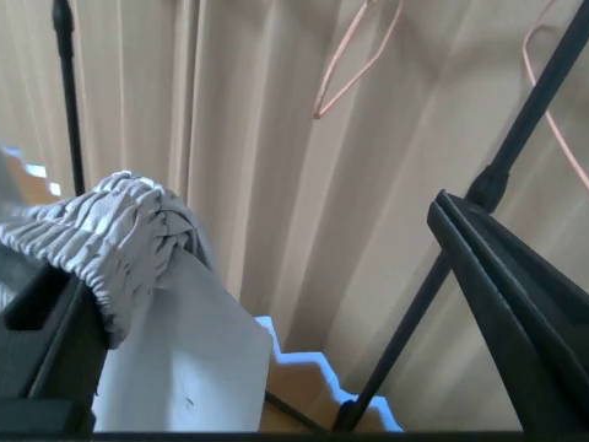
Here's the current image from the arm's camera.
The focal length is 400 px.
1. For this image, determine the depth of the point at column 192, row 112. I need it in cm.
About 91 cm.
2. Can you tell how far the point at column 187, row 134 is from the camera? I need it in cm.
About 94 cm.
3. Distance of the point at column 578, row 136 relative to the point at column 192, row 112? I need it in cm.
About 72 cm.
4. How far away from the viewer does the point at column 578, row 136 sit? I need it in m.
About 0.62 m.
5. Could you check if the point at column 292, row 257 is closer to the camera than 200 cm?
Yep.
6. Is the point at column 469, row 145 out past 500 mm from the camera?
Yep.
